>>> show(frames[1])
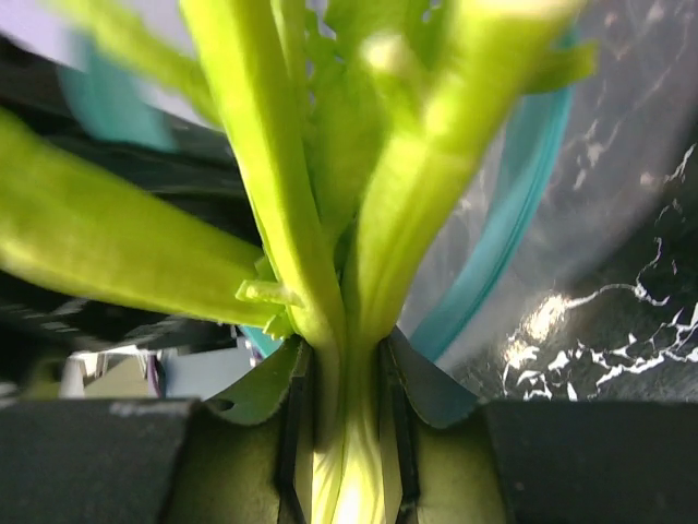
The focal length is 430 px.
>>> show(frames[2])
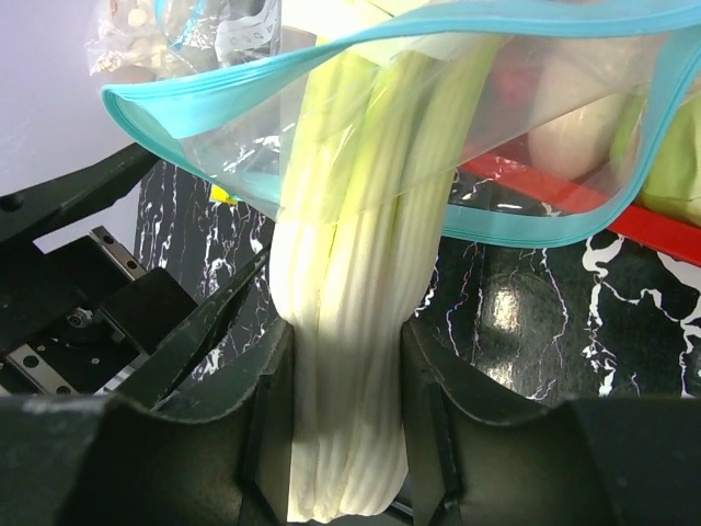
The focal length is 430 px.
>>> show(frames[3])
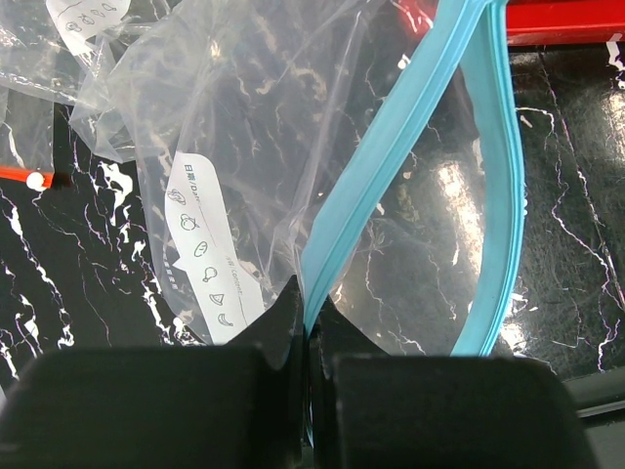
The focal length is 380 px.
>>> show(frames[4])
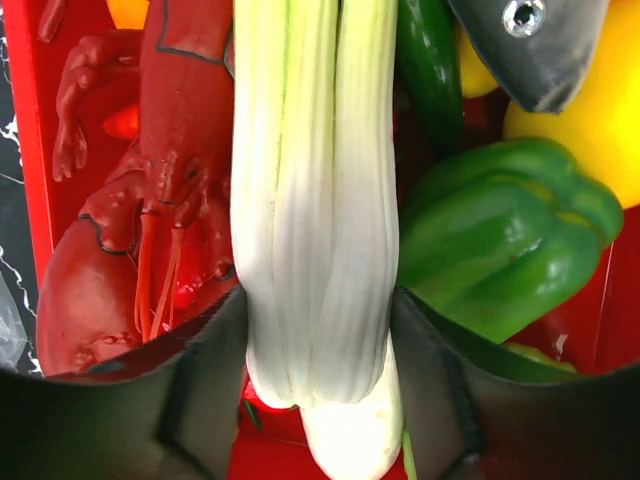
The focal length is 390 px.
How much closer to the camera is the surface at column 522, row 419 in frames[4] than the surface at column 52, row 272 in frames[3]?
323 mm
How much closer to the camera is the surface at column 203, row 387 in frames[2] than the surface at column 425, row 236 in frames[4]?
48 mm
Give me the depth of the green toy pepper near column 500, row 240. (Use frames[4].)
119 mm
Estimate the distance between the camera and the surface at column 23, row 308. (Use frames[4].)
293 mm
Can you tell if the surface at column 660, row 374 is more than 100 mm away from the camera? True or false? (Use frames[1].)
true
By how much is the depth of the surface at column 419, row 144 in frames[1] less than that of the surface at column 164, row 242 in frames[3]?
245 mm
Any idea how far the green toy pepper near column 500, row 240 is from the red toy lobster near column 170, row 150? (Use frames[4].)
114 mm
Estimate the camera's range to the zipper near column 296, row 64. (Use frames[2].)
102 mm
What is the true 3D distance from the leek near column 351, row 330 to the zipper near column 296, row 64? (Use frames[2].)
69 mm
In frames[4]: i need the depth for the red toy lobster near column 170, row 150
137 mm
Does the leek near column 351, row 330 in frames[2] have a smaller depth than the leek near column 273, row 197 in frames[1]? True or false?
false
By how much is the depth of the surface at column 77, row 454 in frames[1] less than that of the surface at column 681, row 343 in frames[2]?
210 mm
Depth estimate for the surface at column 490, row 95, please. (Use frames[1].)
85 mm
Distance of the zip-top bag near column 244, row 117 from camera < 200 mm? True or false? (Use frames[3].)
false
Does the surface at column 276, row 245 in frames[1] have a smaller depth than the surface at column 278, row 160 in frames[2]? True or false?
true
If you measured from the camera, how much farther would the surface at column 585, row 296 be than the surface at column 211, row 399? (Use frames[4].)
96 mm
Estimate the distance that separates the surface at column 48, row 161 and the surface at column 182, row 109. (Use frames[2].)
677 mm
